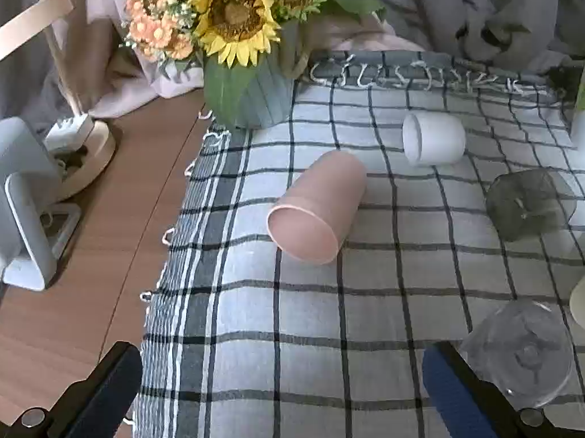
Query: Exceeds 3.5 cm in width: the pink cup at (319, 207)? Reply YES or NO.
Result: YES.
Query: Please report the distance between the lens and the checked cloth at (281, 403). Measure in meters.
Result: Roughly 0.265 m.
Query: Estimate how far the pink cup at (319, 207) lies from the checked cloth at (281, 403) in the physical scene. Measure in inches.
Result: Roughly 6.5 in.
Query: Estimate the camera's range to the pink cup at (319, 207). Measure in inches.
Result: Roughly 11.4 in.
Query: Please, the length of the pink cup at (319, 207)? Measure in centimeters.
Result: Roughly 11.7 cm.
